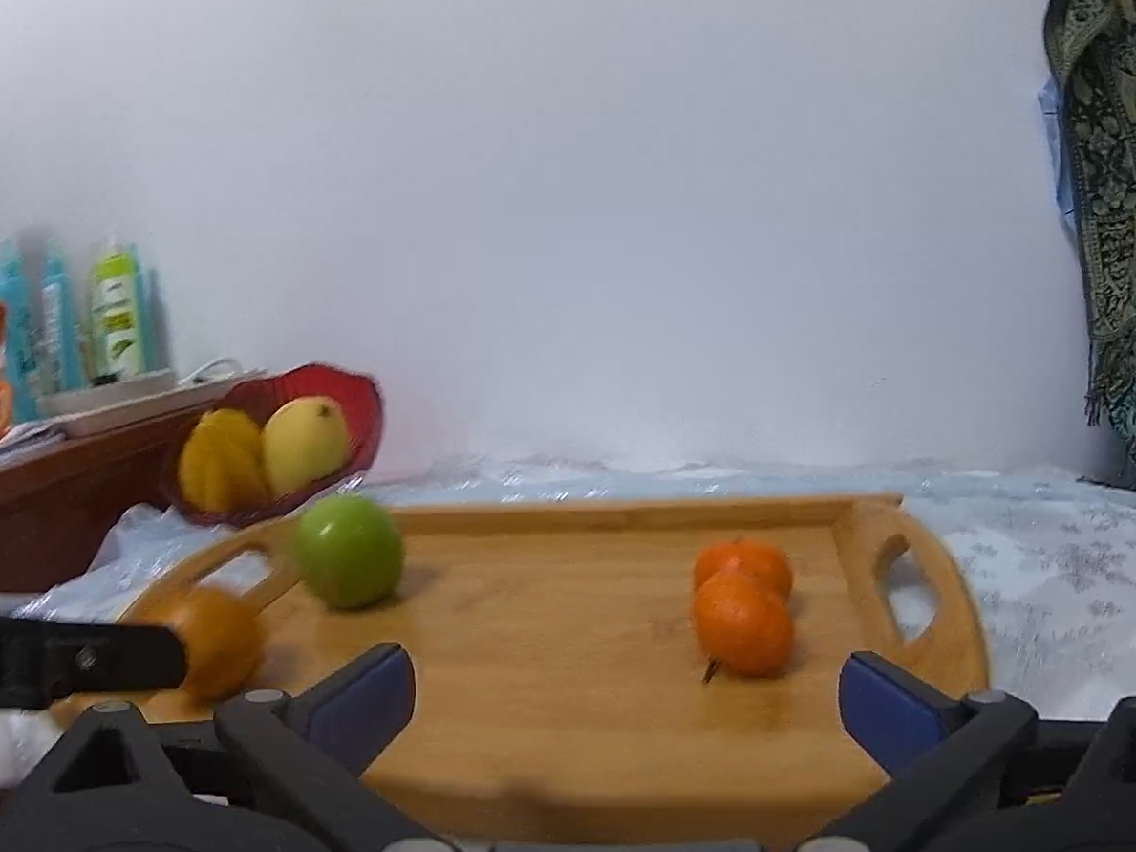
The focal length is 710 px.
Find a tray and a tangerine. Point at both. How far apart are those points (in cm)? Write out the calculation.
Tray: pixel (566, 714), depth: about 24.7 cm
Tangerine: pixel (740, 620), depth: about 24.9 cm
Gap across the image: about 7.2 cm
Depth gap = 24.9 - 24.7 = 0.2 cm
Distance = sqrt(gap across the image^2 + depth gap^2) = sqrt(7.2^2 + 0.2^2) = 7.2 cm
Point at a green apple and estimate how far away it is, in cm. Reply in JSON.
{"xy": [348, 546], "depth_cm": 32.3}
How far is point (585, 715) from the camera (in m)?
0.246
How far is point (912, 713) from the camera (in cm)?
10.0
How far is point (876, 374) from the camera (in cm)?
69.5
